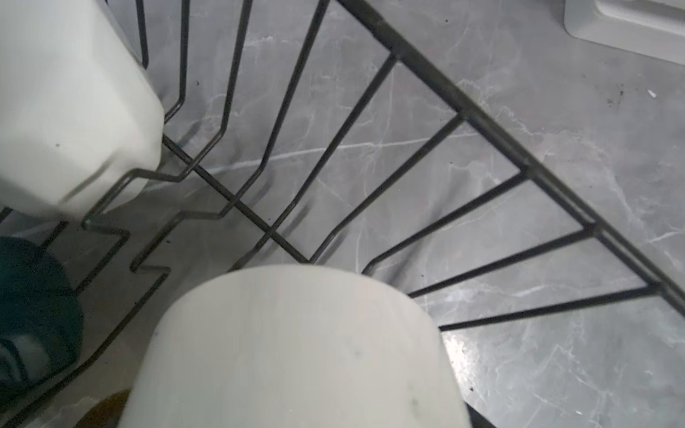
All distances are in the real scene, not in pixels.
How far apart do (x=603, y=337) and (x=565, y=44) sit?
0.592 ft

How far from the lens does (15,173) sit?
9.7 centimetres

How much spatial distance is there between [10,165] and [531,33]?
290 millimetres

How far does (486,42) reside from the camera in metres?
0.25

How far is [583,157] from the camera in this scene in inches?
10.28

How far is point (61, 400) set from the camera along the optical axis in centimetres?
16.9

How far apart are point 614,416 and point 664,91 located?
20.5 centimetres

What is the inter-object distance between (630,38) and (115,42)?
0.30 m

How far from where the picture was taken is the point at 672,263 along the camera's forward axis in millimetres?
268

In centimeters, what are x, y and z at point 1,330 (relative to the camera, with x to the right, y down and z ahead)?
(-11.3, 3.6, 10.6)

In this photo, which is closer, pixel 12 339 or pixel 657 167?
pixel 12 339

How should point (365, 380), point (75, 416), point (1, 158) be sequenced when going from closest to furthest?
point (365, 380) → point (1, 158) → point (75, 416)

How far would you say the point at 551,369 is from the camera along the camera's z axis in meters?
0.24

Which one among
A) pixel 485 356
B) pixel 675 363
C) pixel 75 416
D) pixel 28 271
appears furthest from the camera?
pixel 675 363

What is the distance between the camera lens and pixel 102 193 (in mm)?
136

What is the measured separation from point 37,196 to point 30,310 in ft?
0.14

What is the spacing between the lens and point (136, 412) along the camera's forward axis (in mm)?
63

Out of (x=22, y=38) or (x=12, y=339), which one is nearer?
(x=22, y=38)

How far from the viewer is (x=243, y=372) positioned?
6.2 centimetres

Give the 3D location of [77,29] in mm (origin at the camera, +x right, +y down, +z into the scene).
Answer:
(-72, -47, 92)

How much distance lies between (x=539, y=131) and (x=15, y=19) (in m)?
0.27

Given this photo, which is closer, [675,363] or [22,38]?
[22,38]

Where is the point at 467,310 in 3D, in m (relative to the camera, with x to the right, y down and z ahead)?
(0.074, 0.055, 0.230)
